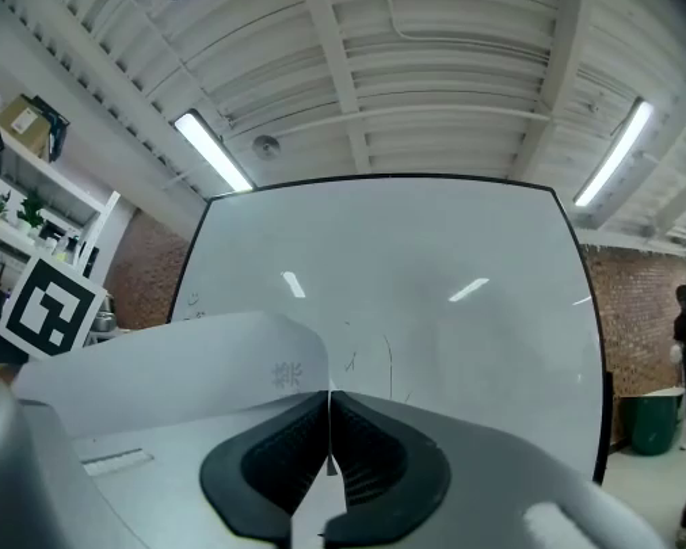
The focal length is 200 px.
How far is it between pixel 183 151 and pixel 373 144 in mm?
1797

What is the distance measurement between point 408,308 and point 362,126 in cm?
158.1

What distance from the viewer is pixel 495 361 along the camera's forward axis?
1.095ft

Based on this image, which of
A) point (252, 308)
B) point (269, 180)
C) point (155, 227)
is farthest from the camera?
point (155, 227)

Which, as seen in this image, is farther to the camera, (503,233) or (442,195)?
(442,195)

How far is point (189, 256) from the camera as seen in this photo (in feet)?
1.787

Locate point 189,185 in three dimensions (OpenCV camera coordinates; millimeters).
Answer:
(-1864, -1149, 2049)

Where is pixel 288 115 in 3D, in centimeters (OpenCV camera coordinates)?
(-41.2, -127.1, 138.9)

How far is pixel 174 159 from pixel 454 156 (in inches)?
106.72

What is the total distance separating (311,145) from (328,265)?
5.386 ft

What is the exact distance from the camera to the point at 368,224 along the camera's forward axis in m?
0.496

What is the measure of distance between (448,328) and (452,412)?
161 millimetres

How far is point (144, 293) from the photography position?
2941 mm

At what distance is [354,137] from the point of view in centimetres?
147.3

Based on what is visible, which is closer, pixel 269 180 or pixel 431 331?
pixel 431 331

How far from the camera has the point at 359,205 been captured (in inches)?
20.65

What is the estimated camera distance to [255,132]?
4.893ft

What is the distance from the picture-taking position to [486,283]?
400 mm

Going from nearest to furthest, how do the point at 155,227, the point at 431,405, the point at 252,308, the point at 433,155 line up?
the point at 431,405 → the point at 252,308 → the point at 433,155 → the point at 155,227

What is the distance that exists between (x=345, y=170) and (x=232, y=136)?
3.533 feet

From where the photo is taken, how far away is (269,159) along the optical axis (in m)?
1.350

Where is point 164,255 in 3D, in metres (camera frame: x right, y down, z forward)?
(-3.483, -0.448, 3.205)

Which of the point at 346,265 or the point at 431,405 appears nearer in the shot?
the point at 431,405
